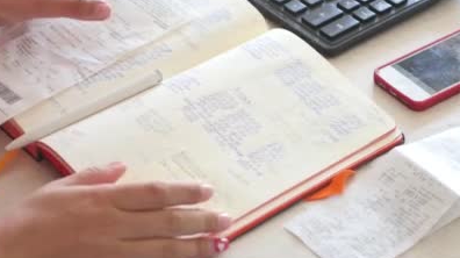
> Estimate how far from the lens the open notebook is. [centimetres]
About 83.9 centimeters
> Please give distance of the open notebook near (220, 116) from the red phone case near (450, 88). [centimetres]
About 14.8 centimeters
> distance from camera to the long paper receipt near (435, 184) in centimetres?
About 80.2 centimeters
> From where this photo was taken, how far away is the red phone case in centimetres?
About 86.9 centimeters
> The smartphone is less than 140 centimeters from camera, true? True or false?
True
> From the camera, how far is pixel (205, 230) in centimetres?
About 76.3 centimeters
